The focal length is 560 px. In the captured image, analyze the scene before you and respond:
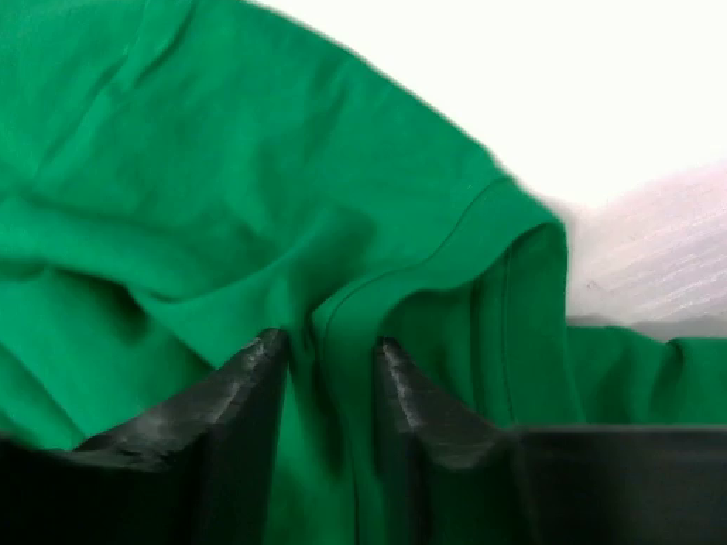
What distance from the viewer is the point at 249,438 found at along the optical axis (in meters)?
0.10

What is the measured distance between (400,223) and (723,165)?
3.79 inches

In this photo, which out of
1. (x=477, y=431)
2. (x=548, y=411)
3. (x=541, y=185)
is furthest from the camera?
(x=541, y=185)

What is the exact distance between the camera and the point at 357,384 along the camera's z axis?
162 millimetres

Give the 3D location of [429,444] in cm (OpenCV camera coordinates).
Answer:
(0.9, 2.3, 7.4)

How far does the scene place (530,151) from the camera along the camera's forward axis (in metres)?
0.18

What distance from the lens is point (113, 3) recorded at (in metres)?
0.20

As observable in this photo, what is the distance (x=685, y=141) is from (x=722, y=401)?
0.08 meters

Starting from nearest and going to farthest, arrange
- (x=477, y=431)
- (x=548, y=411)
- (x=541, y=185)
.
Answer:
(x=477, y=431), (x=548, y=411), (x=541, y=185)

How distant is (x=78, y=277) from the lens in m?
0.18

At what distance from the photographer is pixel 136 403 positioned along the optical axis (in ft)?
0.54

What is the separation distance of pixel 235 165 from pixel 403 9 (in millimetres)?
76

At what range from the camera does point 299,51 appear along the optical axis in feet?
0.62

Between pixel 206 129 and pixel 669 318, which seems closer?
pixel 669 318

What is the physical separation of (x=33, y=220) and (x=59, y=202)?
0.01 metres

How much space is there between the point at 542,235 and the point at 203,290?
105 millimetres

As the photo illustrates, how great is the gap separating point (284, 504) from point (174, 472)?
107 mm

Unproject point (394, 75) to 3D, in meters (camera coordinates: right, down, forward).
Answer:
(0.010, -0.065, 0.186)

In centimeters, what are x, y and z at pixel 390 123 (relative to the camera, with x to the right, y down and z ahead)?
(0.9, -4.9, 18.3)

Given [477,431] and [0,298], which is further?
[0,298]

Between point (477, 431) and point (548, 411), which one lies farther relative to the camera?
point (548, 411)

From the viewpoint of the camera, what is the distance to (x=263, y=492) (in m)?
0.12

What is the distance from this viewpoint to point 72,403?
16.8cm
